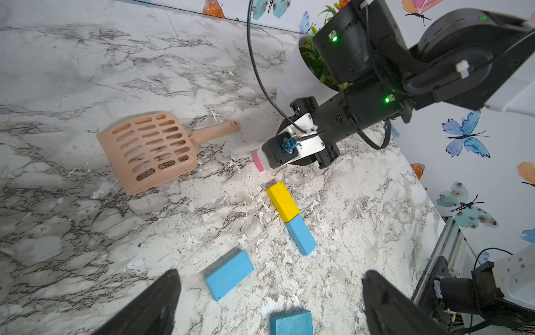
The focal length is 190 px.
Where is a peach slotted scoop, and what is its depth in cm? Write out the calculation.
Pixel: (149, 147)
Edge pixels: (160, 112), (186, 172)
Apparent span = √((186 − 160)² + (172 − 112)²) = 65 px
Real span ≈ 8.7 cm
Depth = focal length × real span / apparent span = 190 × 8.7 / 65 = 25.4 cm
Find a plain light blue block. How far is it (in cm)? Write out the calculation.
Pixel: (229, 275)
Edge pixels: (222, 265), (237, 284)
Apparent span = √((237 − 222)² + (284 − 265)²) = 24 px
Real span ≈ 3.0 cm
Depth = focal length × real span / apparent span = 190 × 3.0 / 24 = 23.8 cm
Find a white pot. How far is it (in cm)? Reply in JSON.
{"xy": [299, 84], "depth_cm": 34.3}
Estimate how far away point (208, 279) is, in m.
0.225
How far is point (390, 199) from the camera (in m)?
0.505
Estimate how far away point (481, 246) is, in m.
0.629
